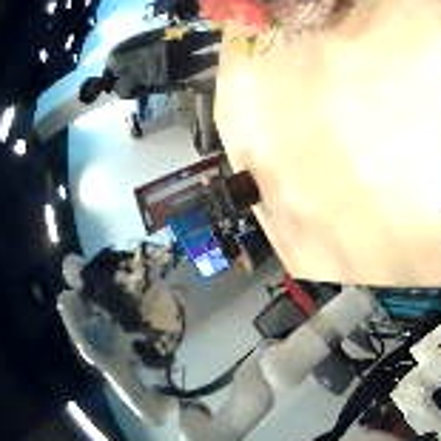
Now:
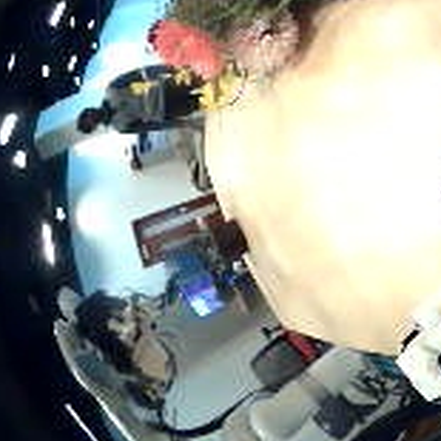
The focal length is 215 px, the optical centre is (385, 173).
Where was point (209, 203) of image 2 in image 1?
[212, 165]
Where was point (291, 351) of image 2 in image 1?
[292, 307]
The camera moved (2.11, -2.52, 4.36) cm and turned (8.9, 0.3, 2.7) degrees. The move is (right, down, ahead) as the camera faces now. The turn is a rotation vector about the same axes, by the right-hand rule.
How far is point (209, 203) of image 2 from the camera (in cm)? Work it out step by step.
Match in image 1: (212, 165)
Lens distortion: too large to triangulate
Depth by eye ≈ 344.6 cm
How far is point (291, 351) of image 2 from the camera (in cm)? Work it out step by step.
Match in image 1: (292, 307)
Lens distortion: too large to triangulate
Depth by eye ≈ 164.2 cm
